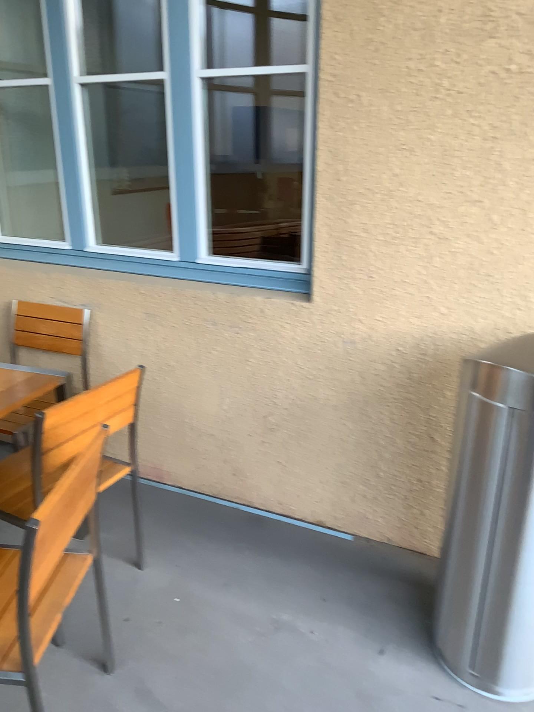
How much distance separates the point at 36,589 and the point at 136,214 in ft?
11.5

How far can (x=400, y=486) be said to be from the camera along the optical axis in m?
2.35

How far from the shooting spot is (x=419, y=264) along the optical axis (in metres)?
2.05

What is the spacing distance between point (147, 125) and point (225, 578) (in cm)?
335

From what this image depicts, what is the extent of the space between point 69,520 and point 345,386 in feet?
4.19

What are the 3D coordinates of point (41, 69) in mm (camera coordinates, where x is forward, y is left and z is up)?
(3422, 1302, 1619)

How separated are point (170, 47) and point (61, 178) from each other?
4.49 ft

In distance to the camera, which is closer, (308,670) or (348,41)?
(308,670)

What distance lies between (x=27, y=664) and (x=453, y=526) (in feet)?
3.79

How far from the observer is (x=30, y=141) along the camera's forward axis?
3369 millimetres

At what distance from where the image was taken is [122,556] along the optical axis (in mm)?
2350

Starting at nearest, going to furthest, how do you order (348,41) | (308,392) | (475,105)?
(475,105) < (348,41) < (308,392)

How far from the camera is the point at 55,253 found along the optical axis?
2822mm

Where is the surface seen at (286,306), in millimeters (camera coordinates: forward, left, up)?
(2328, -81, 167)

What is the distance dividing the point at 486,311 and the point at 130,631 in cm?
162

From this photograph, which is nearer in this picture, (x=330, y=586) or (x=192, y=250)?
(x=330, y=586)

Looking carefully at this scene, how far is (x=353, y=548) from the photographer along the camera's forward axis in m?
2.40

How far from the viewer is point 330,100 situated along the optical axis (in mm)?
2033

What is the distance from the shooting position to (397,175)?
78.3 inches

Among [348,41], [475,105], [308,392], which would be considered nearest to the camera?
[475,105]

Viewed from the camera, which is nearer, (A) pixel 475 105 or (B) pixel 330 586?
(A) pixel 475 105

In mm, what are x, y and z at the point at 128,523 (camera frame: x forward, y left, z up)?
(2594, 607, -769)

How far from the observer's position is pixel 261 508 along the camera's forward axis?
105 inches
